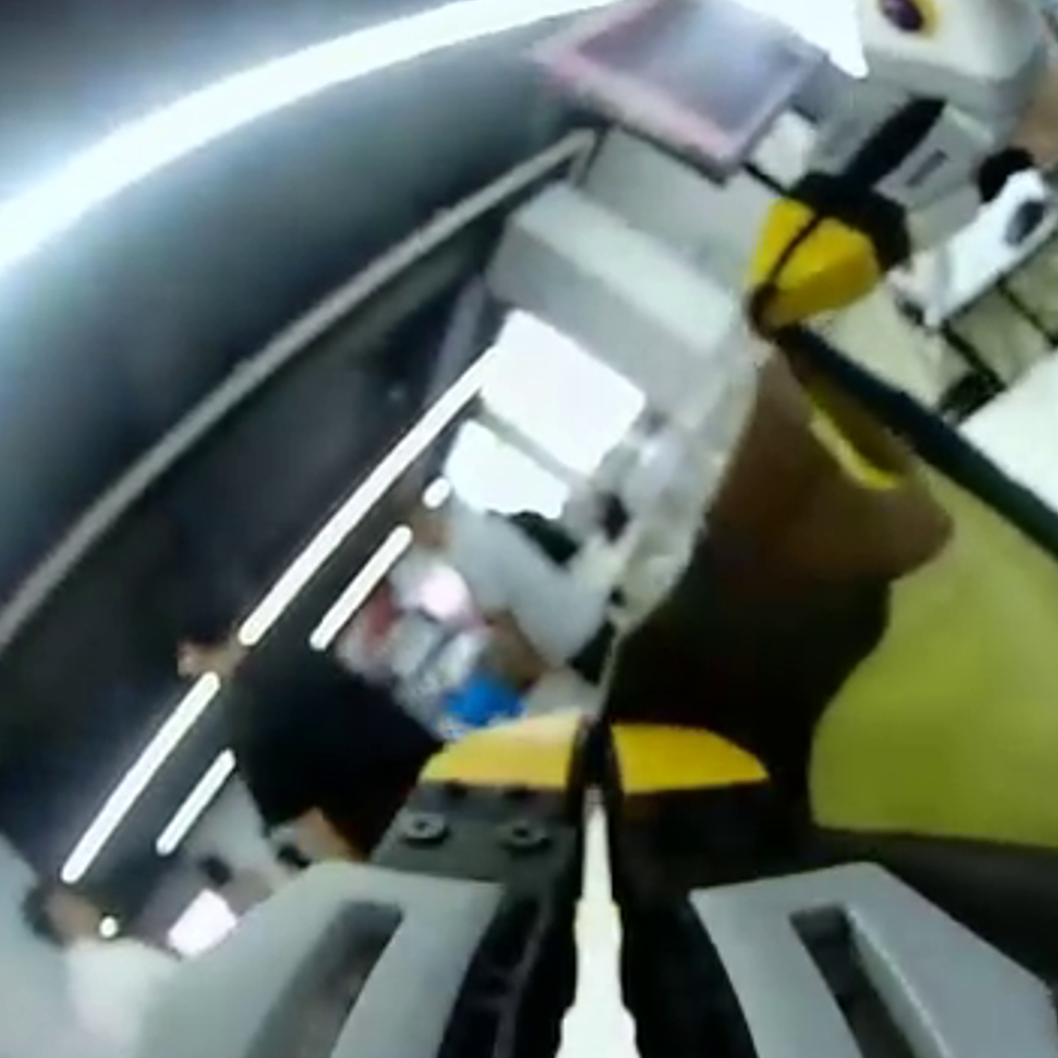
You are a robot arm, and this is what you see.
Operator: Let me know the length of the white T-shirt seen at (x=507, y=571). No need to be exact. Reply in plain English.
Robot: Estimated 0.7 m.
Operator: Set the gripper width for the white T-shirt seen at (x=507, y=571): how wide is it? No need to be exact. Reply in plain English.
Robot: 0.3 m or so.
Operator: What is the distance between the camera and the white T-shirt seen at (x=507, y=571)? No need to be exact. Reply in plain English.
Robot: Somewhere near 2.3 m.
